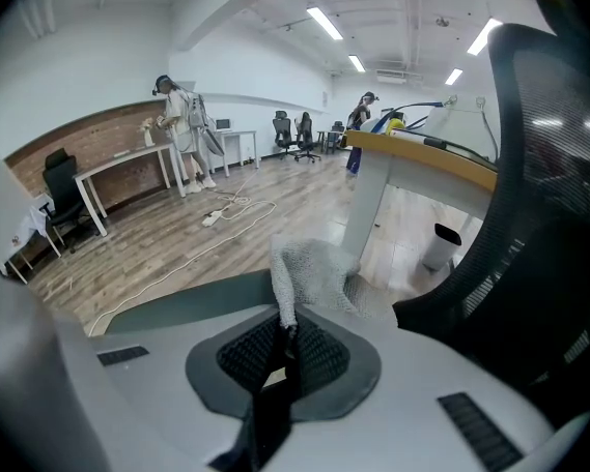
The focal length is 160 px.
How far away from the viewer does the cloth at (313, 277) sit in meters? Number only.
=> 0.12
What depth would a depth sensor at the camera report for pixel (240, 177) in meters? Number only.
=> 2.40
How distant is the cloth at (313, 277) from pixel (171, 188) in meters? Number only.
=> 2.90
